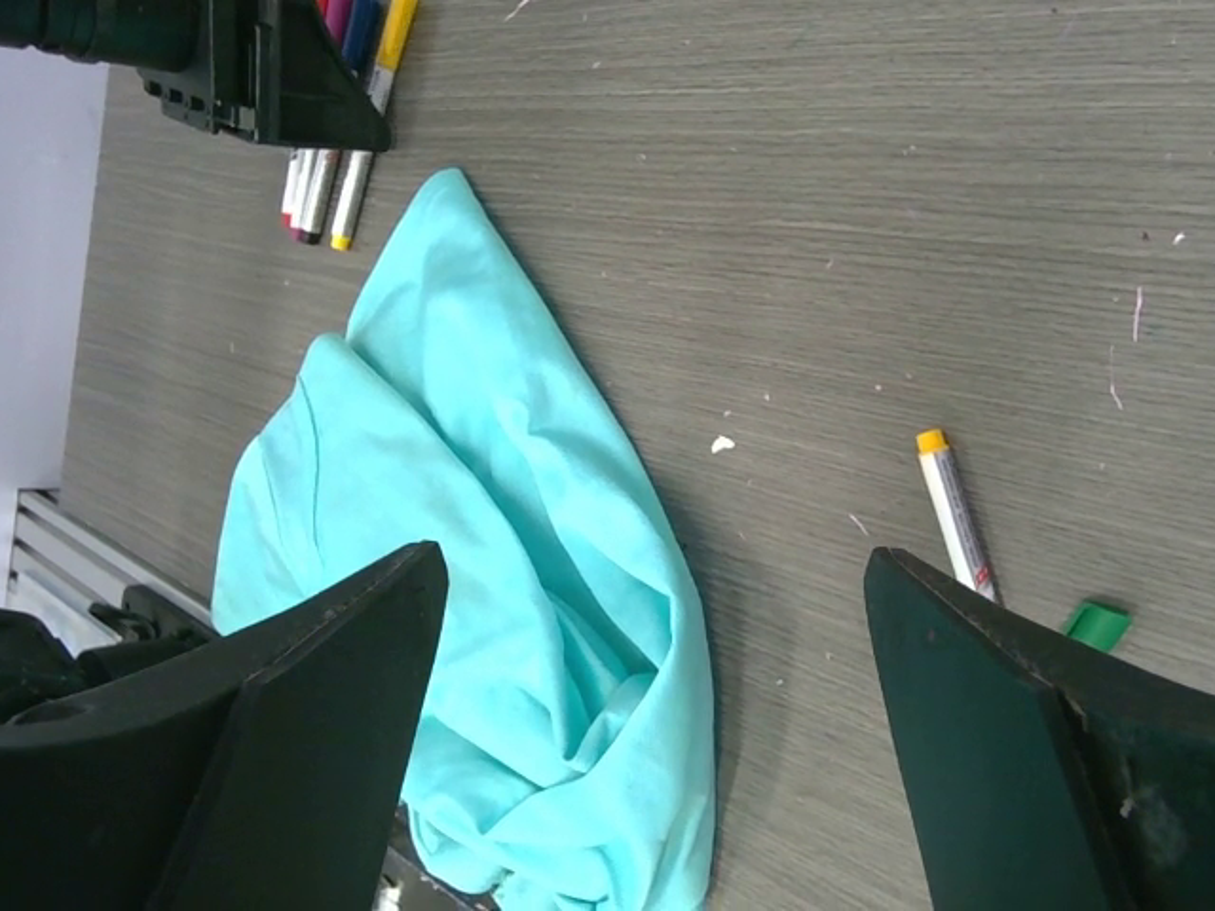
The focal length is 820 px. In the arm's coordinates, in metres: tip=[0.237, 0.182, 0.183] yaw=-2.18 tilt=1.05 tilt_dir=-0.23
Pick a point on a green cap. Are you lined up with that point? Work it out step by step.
Green cap: at (1098, 623)
Going straight down, the gripper lands at: (918, 540)
Gap right in the picture: about 0.057 m
Gap up in the picture: about -0.025 m
Picture right, in the arm's axes = (cos(yaw), sin(yaw)) = (cos(-2.18), sin(-2.18)) = (-0.572, -0.820)
Picture up, in the arm's axes = (-sin(yaw), cos(yaw)) = (0.820, -0.572)
Move = gap right * picture right + gap up * picture up = 0.057 * (-0.572, -0.820) + (-0.025) * (0.820, -0.572) = (-0.053, -0.032) m
Goal = tip + move = (0.237, 0.182) + (-0.053, -0.032) = (0.184, 0.150) m
Distance to move = sqrt((-0.053)^2 + (-0.032)^2) = 0.062 m
Lined up (within 0.02 m)? 0.062 >= 0.02, so no
